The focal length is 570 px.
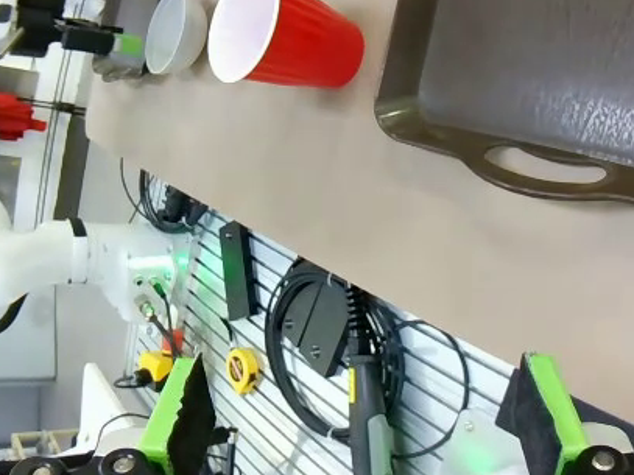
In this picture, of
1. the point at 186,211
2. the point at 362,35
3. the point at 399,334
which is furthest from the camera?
the point at 186,211

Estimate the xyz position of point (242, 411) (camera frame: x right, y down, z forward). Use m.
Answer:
(-0.119, 0.274, 0.856)

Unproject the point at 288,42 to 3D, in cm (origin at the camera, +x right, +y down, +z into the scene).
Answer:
(-2.2, -14.6, 40.8)

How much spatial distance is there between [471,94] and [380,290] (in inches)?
6.65

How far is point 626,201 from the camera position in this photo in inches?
10.76

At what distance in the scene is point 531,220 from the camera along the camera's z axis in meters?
0.347

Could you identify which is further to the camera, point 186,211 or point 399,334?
point 186,211

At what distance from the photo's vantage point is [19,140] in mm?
3763

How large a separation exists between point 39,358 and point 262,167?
4.787 meters

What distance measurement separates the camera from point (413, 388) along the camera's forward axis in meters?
0.605

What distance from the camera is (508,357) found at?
0.356 meters

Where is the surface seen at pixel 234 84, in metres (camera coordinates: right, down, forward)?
(-0.097, -0.175, 0.631)

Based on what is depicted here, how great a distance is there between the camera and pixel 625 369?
0.961 feet

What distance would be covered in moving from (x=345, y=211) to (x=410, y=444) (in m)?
0.295

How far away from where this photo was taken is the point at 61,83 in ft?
12.393

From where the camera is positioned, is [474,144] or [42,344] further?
[42,344]

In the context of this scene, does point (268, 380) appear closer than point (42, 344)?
Yes

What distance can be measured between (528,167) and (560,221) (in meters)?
0.042

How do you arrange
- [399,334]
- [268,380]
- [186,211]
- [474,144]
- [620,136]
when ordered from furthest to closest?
[186,211] → [268,380] → [399,334] → [474,144] → [620,136]

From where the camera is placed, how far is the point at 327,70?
456mm

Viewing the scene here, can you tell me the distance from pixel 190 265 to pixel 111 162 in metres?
2.832

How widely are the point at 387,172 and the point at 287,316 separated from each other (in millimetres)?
361

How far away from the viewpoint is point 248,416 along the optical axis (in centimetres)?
84.2
